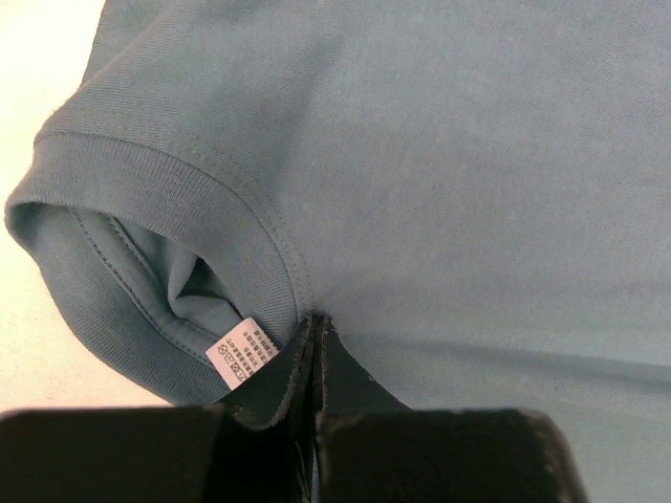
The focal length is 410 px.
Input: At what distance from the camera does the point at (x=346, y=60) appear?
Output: around 5.1 in
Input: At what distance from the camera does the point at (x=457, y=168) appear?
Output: around 5.4 in
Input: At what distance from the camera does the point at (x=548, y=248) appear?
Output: around 5.6 in
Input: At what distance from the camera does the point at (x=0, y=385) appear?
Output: around 6.2 in
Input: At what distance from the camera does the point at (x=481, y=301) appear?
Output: around 5.6 in
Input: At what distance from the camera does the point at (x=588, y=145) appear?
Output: around 5.4 in
